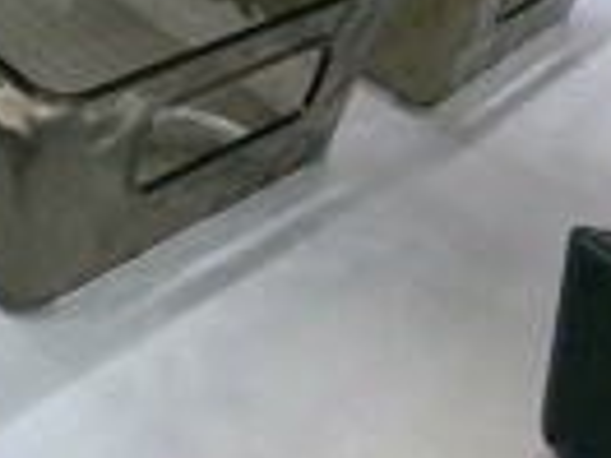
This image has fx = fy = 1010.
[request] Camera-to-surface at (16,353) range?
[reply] 26.5cm
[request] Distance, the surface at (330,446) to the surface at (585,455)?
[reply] 18.1cm
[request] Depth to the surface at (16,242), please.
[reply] 25.8cm
